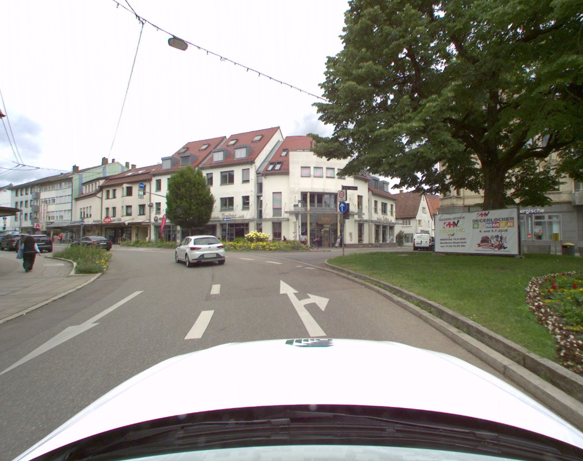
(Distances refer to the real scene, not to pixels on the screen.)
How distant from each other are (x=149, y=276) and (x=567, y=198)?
29.3 meters

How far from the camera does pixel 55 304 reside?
7.26 m

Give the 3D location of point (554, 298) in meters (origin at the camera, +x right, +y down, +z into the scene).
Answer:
(4.35, 1.11, 4.56)

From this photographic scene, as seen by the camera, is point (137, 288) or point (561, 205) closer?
point (137, 288)

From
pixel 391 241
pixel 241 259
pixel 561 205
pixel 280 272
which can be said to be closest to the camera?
pixel 280 272

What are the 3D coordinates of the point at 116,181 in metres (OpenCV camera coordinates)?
(-27.64, -7.66, 46.93)

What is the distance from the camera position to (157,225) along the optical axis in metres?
40.4

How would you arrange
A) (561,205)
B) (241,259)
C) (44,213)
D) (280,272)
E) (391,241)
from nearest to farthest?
1. (280,272)
2. (241,259)
3. (561,205)
4. (391,241)
5. (44,213)

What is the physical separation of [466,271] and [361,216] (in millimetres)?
27743

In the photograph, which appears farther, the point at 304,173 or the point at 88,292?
the point at 304,173

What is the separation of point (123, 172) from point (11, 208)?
145 ft

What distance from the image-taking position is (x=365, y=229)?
117 ft

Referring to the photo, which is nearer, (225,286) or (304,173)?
(225,286)

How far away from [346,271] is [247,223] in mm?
25587

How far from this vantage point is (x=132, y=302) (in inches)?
276

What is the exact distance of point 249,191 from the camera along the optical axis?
3440cm

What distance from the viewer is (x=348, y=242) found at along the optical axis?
3337 cm

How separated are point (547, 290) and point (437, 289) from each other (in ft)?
5.84

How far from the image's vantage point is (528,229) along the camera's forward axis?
23.0 meters

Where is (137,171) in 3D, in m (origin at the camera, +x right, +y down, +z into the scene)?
(-24.58, -9.33, 47.41)

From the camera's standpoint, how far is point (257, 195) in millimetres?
34309

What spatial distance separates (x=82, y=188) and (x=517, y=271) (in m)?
63.2

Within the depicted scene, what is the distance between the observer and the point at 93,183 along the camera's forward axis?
1953 inches
